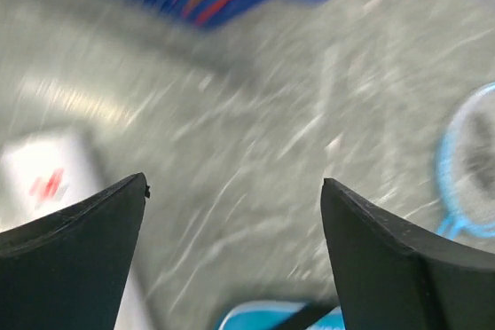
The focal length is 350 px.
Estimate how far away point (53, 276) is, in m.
0.080
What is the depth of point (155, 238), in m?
0.361
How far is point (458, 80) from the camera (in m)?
0.514
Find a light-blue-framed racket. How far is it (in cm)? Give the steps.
Position in the image: (484, 148)
Opposite edges: (483, 87), (483, 237)
Apparent size = 237 − 87 = 150 px
Real size ≈ 22.4 cm
Depth = focal length × real size ÷ apparent size = 350 × 22.4 ÷ 150 = 52.3 cm
